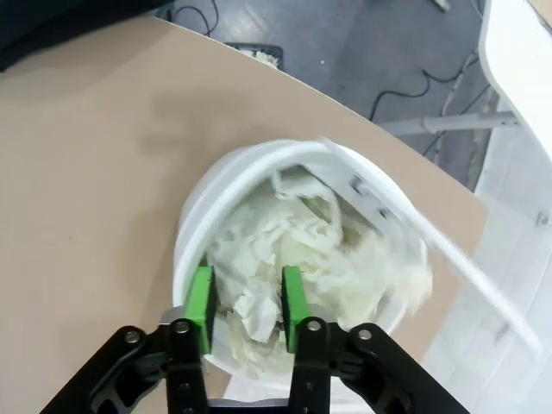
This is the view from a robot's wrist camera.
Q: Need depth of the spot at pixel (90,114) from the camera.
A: 21.7 cm
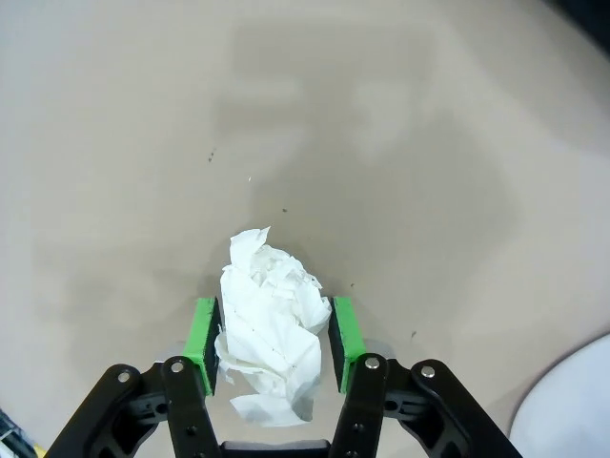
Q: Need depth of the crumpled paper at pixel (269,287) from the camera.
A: 11.7 cm
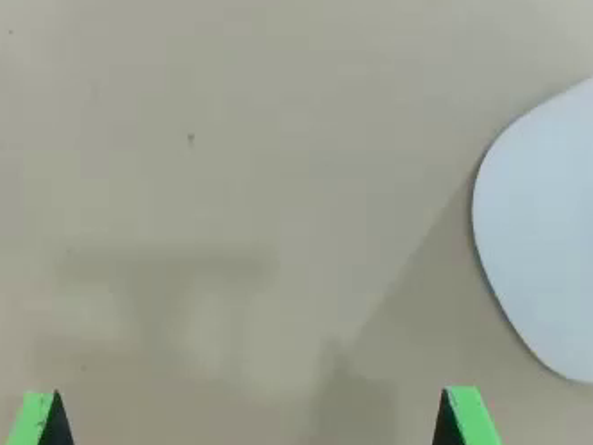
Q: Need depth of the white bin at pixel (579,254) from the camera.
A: 20.2 cm
